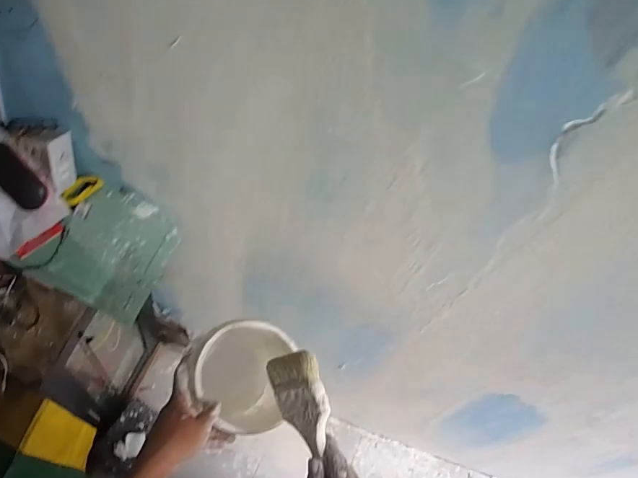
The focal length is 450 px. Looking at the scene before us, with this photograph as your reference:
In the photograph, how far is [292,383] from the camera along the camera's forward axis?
43.4cm

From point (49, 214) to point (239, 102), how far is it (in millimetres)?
431

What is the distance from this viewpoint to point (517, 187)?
528 millimetres

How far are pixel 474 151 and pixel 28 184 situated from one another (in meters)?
0.72

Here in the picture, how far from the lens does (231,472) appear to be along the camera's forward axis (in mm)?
1237

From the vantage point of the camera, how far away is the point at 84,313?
668 millimetres

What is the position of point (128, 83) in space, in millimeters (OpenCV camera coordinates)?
(-268, -236, 581)

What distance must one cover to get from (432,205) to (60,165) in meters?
0.63

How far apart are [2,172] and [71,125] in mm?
159

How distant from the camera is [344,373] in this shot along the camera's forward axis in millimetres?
1128

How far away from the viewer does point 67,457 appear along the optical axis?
0.74 meters

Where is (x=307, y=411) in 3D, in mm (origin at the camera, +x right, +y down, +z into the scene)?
(-9, 173, 422)

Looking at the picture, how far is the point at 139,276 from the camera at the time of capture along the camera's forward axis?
743 mm

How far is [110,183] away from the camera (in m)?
0.78

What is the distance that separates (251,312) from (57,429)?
1.670 ft

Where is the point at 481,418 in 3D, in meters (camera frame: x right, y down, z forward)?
(0.463, 0.475, 1.097)

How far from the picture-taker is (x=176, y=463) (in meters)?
0.39
